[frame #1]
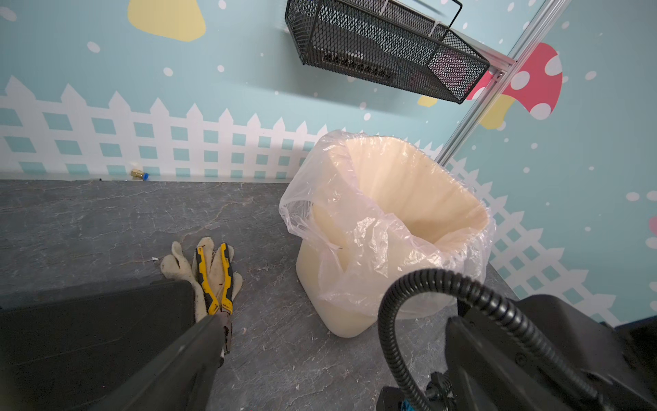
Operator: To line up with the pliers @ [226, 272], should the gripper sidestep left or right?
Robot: left
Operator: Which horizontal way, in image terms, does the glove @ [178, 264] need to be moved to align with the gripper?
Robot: right
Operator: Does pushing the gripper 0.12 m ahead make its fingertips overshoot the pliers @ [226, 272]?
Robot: nope
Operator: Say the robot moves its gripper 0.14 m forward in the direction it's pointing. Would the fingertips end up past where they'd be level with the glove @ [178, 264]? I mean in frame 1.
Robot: nope
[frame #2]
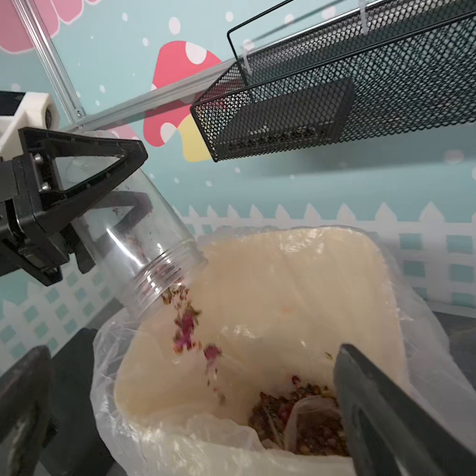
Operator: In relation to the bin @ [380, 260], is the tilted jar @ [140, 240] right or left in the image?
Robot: left
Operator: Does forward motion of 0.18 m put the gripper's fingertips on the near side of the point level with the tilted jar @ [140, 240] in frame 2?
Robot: nope
